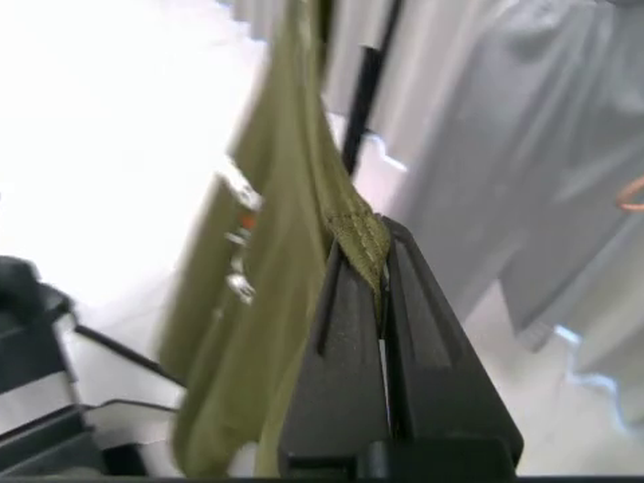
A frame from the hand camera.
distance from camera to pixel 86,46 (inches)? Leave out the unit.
73.3
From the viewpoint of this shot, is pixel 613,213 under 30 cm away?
No.
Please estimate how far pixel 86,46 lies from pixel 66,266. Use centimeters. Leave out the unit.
118.9
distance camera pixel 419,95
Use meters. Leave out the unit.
1.458
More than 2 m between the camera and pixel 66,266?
No.
